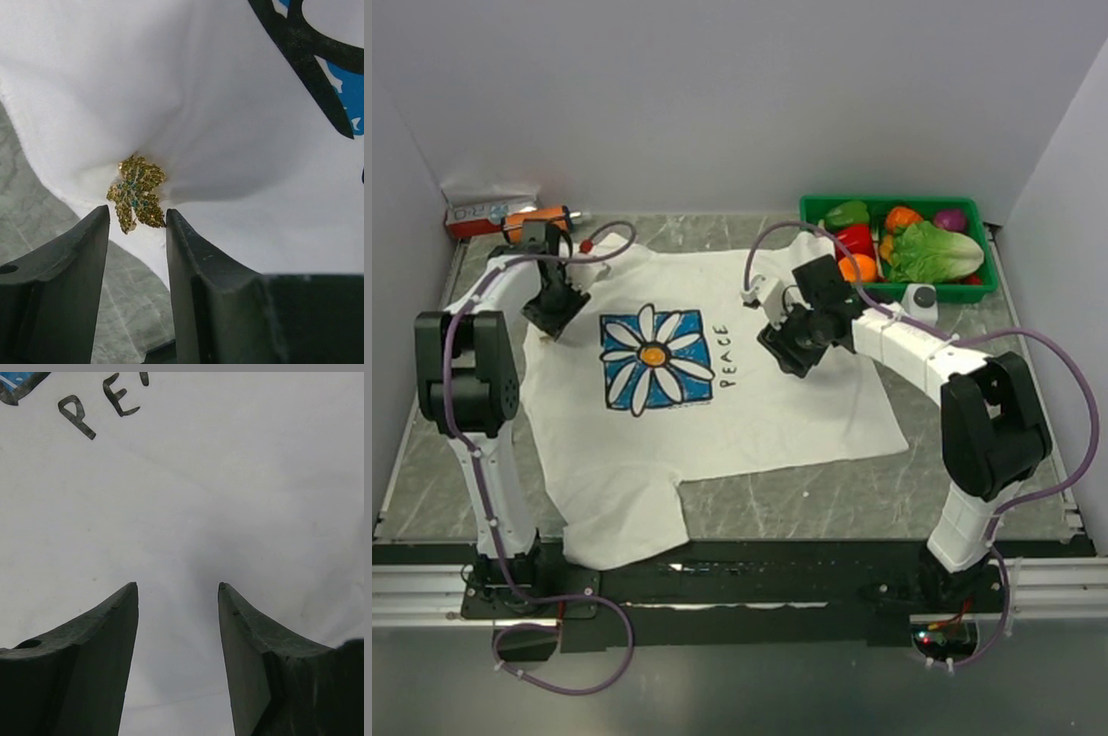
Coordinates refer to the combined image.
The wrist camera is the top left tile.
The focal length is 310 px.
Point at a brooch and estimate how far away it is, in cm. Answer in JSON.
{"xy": [135, 192], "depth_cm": 15.6}
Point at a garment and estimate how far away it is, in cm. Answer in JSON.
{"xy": [229, 143], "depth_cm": 14.5}
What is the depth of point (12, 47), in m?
0.14
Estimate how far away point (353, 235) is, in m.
0.16
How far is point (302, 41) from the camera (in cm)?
11.4
